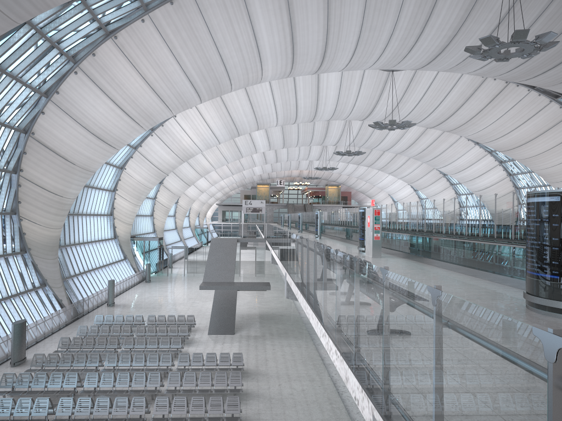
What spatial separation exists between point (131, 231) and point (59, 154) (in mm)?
26978

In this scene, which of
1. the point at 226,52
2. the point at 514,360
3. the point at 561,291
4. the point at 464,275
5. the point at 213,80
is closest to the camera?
the point at 514,360

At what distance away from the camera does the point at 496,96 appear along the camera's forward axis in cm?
4424

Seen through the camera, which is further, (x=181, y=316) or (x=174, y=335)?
(x=181, y=316)

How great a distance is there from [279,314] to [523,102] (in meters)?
30.4

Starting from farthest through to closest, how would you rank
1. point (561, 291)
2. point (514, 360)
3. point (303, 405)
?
1. point (303, 405)
2. point (561, 291)
3. point (514, 360)

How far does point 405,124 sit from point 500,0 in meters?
14.7

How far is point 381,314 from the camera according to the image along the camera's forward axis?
3.52m

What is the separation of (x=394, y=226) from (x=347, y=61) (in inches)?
496

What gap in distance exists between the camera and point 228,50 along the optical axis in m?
27.0

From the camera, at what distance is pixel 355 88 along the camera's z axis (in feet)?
145

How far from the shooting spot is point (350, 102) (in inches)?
1825

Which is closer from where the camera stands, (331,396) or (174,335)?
(331,396)

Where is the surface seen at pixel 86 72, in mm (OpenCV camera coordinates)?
(-9880, -7037, 24715)

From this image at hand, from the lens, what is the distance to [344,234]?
29537 millimetres

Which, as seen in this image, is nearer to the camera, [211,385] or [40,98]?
[211,385]

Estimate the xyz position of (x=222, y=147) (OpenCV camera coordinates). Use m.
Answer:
(-7.60, -8.17, 62.70)

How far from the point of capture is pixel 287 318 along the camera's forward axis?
30965 millimetres

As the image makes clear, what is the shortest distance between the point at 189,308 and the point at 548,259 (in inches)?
1144

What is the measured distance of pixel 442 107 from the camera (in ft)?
153

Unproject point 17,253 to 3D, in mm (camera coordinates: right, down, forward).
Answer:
(-14671, 2402, 27132)

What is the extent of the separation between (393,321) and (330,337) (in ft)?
8.63

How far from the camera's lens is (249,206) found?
108 feet
